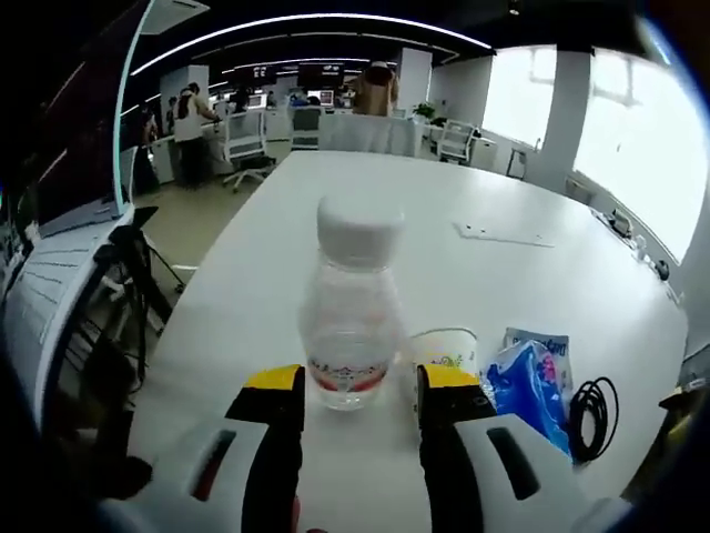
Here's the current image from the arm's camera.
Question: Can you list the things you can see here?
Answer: I can see a clear bottle with a white cap, a patterned cup, a blue packet, a coiled black cable, a white table, office chairs, windows and some people in the background.

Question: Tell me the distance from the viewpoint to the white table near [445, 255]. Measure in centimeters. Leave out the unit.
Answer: 36.2

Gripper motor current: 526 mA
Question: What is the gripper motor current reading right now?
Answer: 526 mA

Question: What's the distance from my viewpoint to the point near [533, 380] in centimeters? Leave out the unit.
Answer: 15.3

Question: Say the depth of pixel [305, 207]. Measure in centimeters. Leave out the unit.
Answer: 45.5

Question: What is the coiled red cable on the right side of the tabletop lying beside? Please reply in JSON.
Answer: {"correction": "The coiled cable is black, not red.", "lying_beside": "a shiny blue packet"}

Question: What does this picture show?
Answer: It shows a gripper with yellow-tipped fingers in front of a clear, white-capped bottle at a white table in an office, with people and desks in the background.

